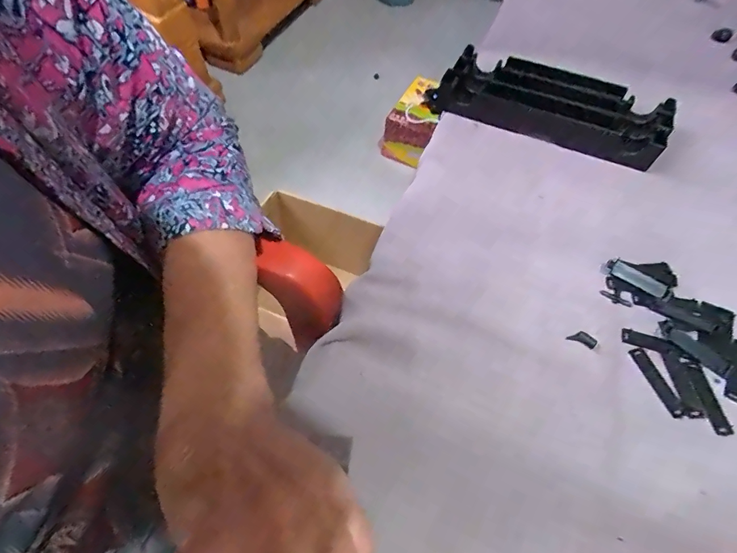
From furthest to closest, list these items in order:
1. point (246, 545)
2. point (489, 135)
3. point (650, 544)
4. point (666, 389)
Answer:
point (489, 135)
point (666, 389)
point (650, 544)
point (246, 545)

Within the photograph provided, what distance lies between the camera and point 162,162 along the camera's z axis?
0.285 metres

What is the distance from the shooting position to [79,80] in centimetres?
21.4

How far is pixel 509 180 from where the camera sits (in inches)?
15.89

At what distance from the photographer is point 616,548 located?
22.0 cm

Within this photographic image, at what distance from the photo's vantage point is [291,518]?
0.166 m

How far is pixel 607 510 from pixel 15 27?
14.02 inches

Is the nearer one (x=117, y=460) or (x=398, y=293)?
(x=117, y=460)

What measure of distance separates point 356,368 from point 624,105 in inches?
13.37

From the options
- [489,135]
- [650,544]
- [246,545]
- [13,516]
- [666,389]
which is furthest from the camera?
[489,135]

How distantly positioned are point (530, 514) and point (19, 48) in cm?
32.7

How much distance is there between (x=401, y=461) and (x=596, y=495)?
106 mm

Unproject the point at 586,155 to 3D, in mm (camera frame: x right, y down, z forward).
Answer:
(202, -112, 397)

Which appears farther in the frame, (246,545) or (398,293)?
(398,293)

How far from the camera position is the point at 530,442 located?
246mm

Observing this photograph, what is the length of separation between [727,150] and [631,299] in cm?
24.0

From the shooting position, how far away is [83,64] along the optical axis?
21.2 centimetres

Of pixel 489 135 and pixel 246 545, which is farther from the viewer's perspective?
pixel 489 135

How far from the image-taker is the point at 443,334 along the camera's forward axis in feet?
0.899

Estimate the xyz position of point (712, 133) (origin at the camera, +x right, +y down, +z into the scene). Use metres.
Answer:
(0.345, -0.144, 0.429)

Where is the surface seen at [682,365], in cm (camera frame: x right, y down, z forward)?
(20.7, 5.9, 28.1)

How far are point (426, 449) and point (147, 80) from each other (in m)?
0.271

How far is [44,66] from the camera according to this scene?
0.627ft
